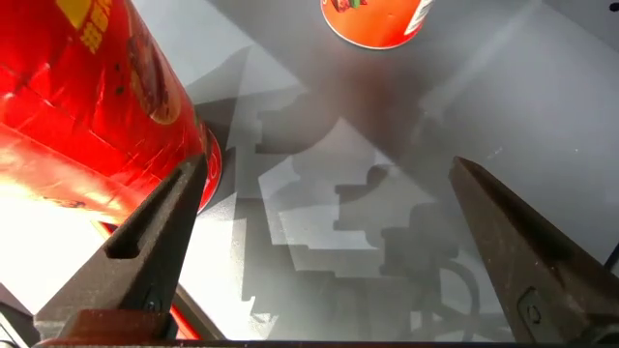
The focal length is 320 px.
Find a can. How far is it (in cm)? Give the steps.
Pixel: (377, 24)
Endpoints: (329, 24), (422, 24)
Apparent size = 422 - 329 = 93 px
Physical size ≈ 6.0 cm
Distance = focal length × physical size / apparent size = 320 × 6.0 / 93 = 20.6 cm
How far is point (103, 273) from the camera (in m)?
0.071
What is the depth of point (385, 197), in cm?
18.6
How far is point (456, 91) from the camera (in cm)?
20.5
